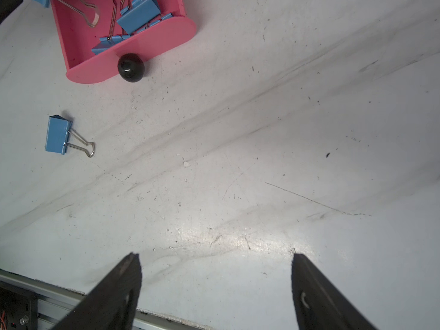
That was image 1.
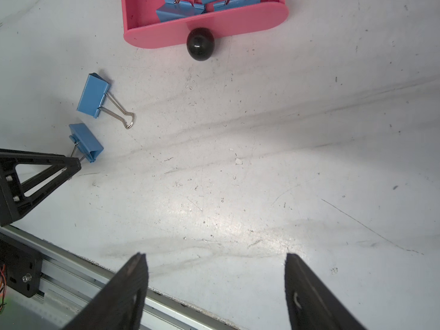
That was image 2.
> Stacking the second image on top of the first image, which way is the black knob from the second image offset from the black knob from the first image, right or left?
Right
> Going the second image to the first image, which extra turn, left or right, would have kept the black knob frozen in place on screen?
Left
